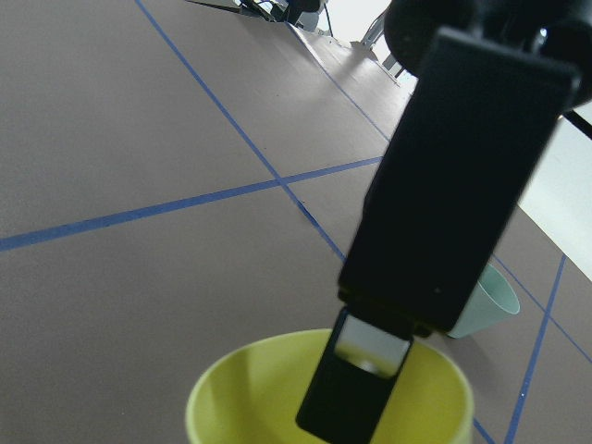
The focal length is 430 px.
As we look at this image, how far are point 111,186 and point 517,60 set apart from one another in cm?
37.3

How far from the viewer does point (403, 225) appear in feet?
0.295

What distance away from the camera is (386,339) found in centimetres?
10.7

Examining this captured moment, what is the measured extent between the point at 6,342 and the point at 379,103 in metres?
0.900

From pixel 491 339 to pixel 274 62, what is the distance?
590 mm

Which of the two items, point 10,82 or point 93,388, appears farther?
point 10,82

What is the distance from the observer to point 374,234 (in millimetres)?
92

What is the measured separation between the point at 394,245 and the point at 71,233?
31.3cm

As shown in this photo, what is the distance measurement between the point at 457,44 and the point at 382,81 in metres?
1.123

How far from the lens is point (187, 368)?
320 millimetres

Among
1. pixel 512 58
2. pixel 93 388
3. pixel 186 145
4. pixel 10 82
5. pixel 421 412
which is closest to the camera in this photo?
pixel 512 58

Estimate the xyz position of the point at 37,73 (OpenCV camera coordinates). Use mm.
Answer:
(-256, -149, 423)

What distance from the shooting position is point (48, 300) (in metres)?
0.293

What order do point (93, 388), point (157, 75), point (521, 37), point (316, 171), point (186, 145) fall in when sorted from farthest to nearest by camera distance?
1. point (316, 171)
2. point (157, 75)
3. point (186, 145)
4. point (93, 388)
5. point (521, 37)

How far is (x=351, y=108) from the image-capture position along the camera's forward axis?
34.18 inches

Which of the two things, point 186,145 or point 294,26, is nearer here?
point 186,145

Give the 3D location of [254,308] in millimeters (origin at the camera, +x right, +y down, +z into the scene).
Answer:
(-38, 78, 395)

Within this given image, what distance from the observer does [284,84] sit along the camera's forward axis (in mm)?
756

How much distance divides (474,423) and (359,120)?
576mm

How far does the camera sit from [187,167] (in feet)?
1.524

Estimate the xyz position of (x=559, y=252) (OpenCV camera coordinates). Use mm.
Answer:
(656, 70, 1068)

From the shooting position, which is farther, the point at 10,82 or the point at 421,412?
the point at 10,82

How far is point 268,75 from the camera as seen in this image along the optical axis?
0.742 meters
